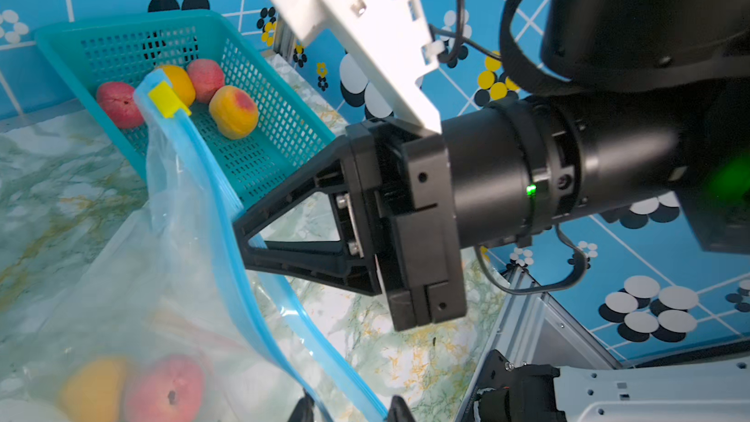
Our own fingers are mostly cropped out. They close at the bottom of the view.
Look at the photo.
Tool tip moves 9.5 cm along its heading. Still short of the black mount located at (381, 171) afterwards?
No.
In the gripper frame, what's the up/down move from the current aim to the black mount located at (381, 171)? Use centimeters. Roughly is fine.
Around 6 cm up, I think.
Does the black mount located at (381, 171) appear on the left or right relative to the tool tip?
Going by the photo, right.
